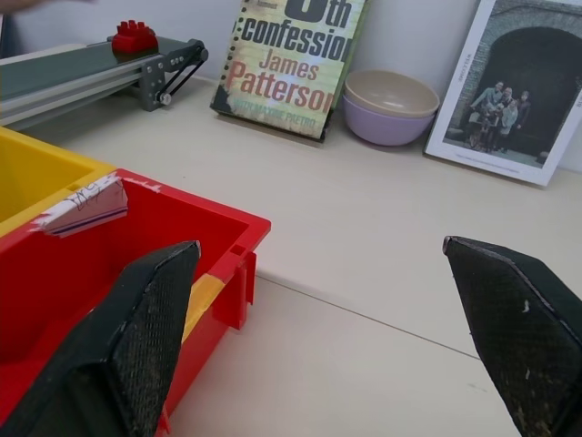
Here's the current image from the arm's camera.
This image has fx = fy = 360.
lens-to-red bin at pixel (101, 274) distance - 245 millimetres.
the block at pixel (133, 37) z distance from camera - 504 millimetres.
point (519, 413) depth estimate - 70 millimetres.
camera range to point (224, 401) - 213 millimetres.
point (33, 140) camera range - 261 millimetres.
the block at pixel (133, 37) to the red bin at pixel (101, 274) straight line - 403 millimetres.
